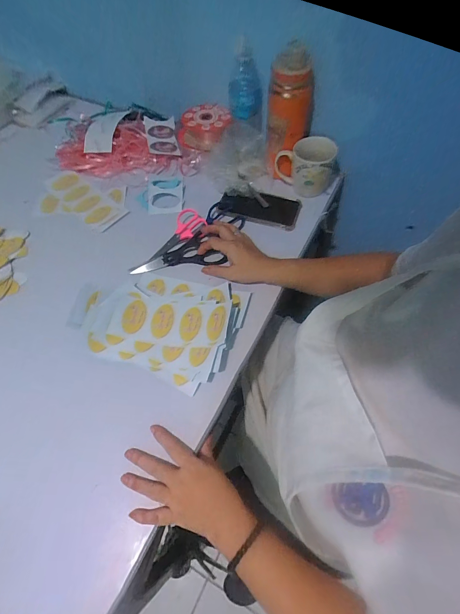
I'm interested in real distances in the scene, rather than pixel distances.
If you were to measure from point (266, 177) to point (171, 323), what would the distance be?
373 mm

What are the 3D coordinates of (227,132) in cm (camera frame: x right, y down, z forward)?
(-0.5, -36.3, 63.8)

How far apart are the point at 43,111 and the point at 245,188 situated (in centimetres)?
63.9

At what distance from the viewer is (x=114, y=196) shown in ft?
2.300

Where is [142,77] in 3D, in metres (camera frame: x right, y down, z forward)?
(-0.217, -0.567, 0.759)

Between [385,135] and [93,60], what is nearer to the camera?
[385,135]

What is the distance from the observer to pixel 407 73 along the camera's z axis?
1.540 feet

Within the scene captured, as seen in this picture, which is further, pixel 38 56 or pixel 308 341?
pixel 38 56

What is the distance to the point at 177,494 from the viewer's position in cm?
39.3

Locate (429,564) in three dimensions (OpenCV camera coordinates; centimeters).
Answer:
(12.5, 16.2, 19.3)

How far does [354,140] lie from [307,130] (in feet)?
0.295

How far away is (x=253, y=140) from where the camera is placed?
63.0 centimetres

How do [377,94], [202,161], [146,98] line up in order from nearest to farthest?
[377,94] → [202,161] → [146,98]

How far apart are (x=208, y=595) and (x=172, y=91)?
146.2 cm

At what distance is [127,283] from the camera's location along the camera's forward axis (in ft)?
1.810

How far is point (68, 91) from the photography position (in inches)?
37.63

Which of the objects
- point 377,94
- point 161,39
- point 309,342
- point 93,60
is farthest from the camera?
point 93,60

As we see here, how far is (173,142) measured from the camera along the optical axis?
0.712 meters

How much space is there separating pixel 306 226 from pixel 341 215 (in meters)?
0.095

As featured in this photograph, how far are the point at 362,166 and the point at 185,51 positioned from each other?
1.272 ft

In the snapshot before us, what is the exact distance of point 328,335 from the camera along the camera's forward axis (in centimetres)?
32.1

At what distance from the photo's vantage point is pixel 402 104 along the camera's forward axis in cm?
51.6

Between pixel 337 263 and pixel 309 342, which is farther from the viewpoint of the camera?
pixel 337 263
